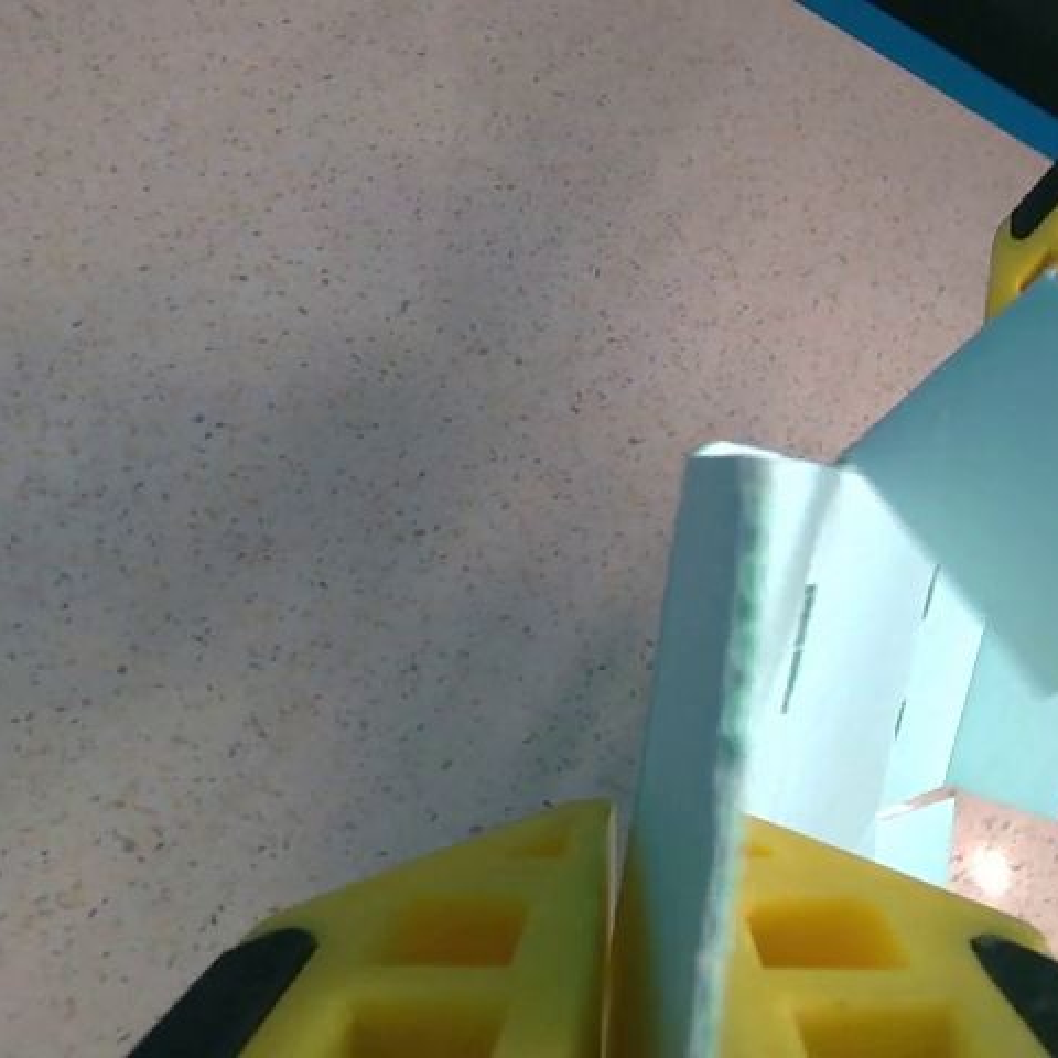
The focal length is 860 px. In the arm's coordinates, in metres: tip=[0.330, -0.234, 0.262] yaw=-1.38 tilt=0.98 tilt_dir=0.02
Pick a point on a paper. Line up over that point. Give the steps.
Paper: pixel (794, 640)
Spot straight below the gripper: (639, 843)
Error right in the image ≈ 0.026 m
Error up in the image ≈ 0.032 m
Image right, in the arm's axes = (cos(yaw), sin(yaw)) = (cos(-1.38), sin(-1.38)) = (0.190, -0.982)
Image up, in the arm's axes = (-sin(yaw), cos(yaw)) = (0.982, 0.190)
Move = error right * image right + error up * image up = 0.026 * (0.190, -0.982) + 0.032 * (0.982, 0.190) = (0.036, -0.019) m
New position = tip + move = (0.330, -0.234) + (0.036, -0.019) = (0.366, -0.253) m
Distance to move = sqrt(0.036^2 + (-0.019)^2) = 0.041 m
Lined up before moving (within 0.02 m)? 0.041 >= 0.02, so no
